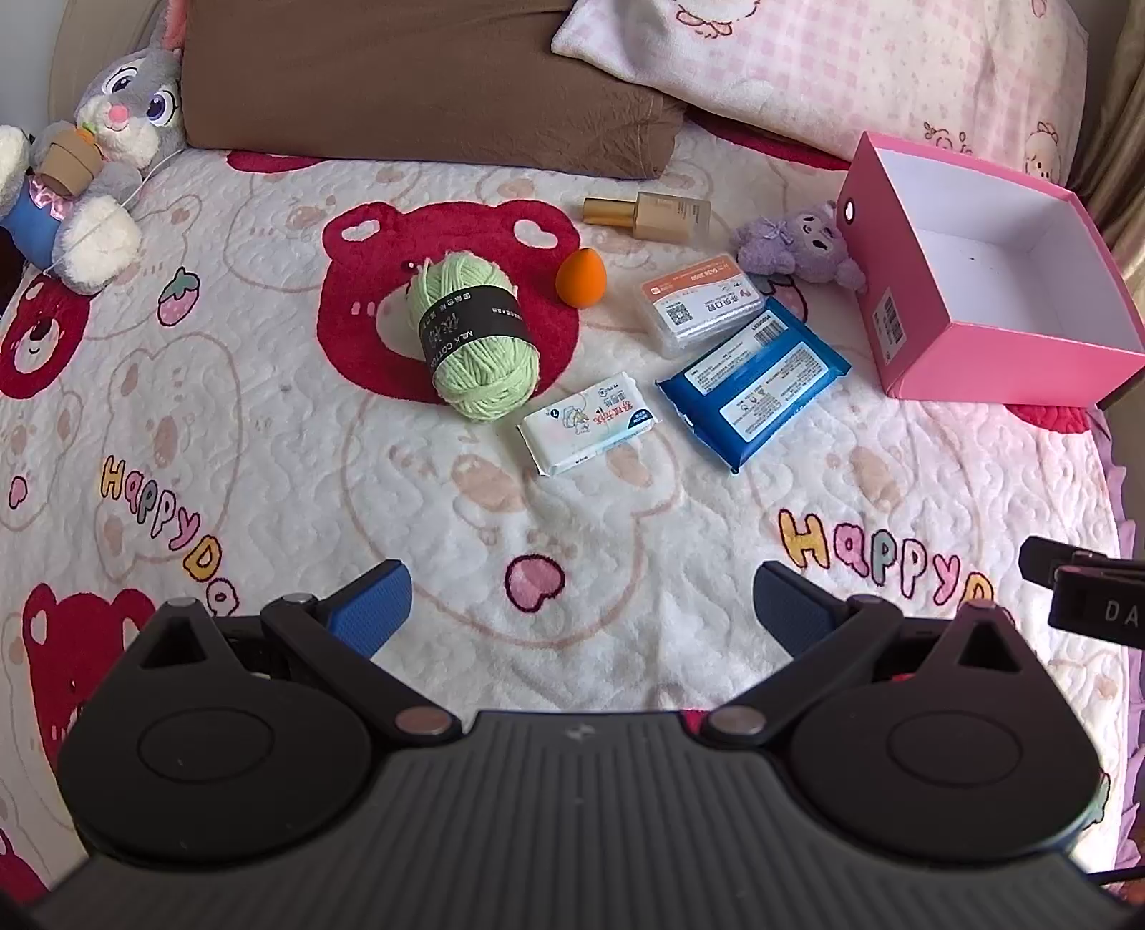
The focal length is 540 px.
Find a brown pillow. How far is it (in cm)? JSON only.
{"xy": [423, 78], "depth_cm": 41.5}
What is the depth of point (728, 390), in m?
0.36
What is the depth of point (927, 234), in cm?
43.2
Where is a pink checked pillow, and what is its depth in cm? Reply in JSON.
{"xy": [822, 64], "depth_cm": 37.9}
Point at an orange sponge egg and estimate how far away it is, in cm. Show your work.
Position in the image: (582, 277)
Edge pixels: (570, 255), (591, 306)
Span in the image = sqrt((591 - 570)**2 + (306 - 255)**2) = 55 px
Actual span ~ 4.2 cm
Depth = focal length * actual span / span in the image = 540 * 4.2 / 55 = 41.2 cm
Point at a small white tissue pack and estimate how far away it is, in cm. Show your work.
Position in the image: (587, 431)
Edge pixels: (528, 452), (642, 395)
Span in the image = sqrt((642 - 528)**2 + (452 - 395)**2) = 127 px
Actual span ~ 8.4 cm
Depth = focal length * actual span / span in the image = 540 * 8.4 / 127 = 35.7 cm
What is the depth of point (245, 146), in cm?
49.6
